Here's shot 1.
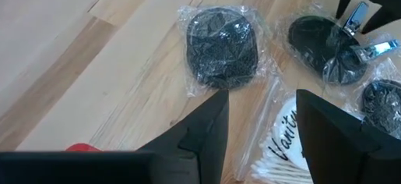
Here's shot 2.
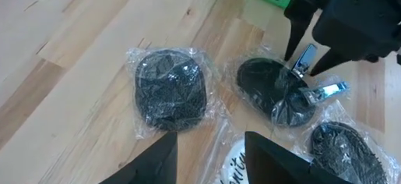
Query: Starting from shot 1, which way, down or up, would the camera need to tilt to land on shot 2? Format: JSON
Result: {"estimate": "up"}
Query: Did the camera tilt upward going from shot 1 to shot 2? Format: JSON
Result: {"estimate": "yes"}
